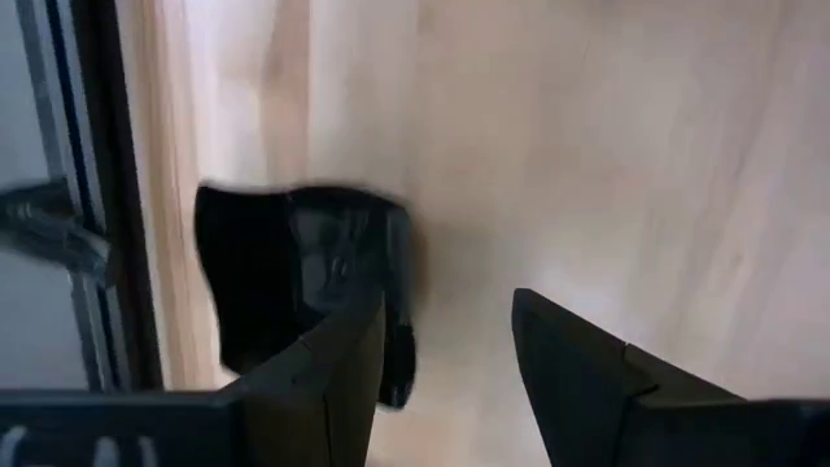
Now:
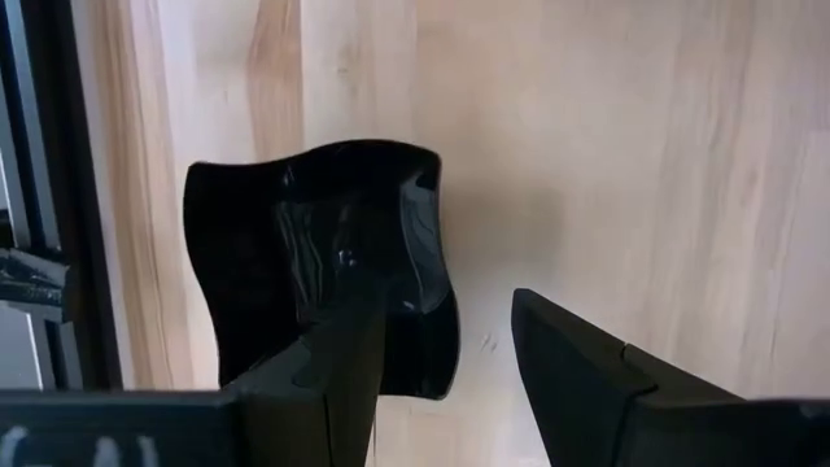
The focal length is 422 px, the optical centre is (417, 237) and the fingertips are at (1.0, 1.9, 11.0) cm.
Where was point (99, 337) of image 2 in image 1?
[137, 302]
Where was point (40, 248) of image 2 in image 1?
[91, 224]
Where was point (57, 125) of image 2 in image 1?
[103, 121]
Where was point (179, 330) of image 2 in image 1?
[200, 307]
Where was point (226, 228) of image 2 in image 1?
[231, 240]
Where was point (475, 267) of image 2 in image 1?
[444, 293]
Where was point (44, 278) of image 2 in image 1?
[93, 251]
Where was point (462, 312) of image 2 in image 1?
[419, 338]
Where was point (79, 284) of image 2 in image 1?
[121, 258]
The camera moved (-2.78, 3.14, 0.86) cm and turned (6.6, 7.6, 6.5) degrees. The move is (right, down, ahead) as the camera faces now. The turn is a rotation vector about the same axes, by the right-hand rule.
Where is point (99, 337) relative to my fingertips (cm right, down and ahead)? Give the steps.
Match in image 1: (137, 302)
Lens distortion: small
With the camera's turn undone = (137, 302) rotated by (-6.6, -7.6, -6.5) degrees = (51, 402)
Shift in y = 402 - 337 = 65 px
Pixels from centre = 402 - 237 = 165 px
Depth = (focal length * move down - pixels from centre * move ahead) / shift = (422 * 3.14 - 165 * 0.86) / 65 = (1325.08 - 141.9) / 65 = 1183.18 / 65 = 18.2 cm
Right of the camera ≈ -13.9 cm
Down from the camera ≈ 4.4 cm
Offset = (right, down, depth) - fingertips = (-13.9, 4.4, 18.2) - (1.0, 1.9, 11.0) = (-14.9, 2.5, 7.2) cm
Between the fingers? no
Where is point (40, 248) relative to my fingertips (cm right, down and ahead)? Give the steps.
Match in image 1: (91, 224)
Lens distortion: small
With the camera's turn undone = (91, 224) rotated by (-6.6, -7.6, -6.5) degrees = (-9, 320)
Shift in y = 320 - 248 = 72 px
Pixels from centre = 320 - 237 = 83 px
Depth = (focal length * move down - pixels from centre * move ahead) / shift = (422 * 3.14 - 83 * 0.86) / 72 = (1325.08 - 71.38) / 72 = 1253.7 / 72 = 17.4 cm
Right of the camera ≈ -15.7 cm
Down from the camera ≈ 0.5 cm
Offset = (right, down, depth) - fingertips = (-15.7, 0.5, 17.4) - (1.0, 1.9, 11.0) = (-16.7, -1.4, 6.4) cm
Between the fingers? no
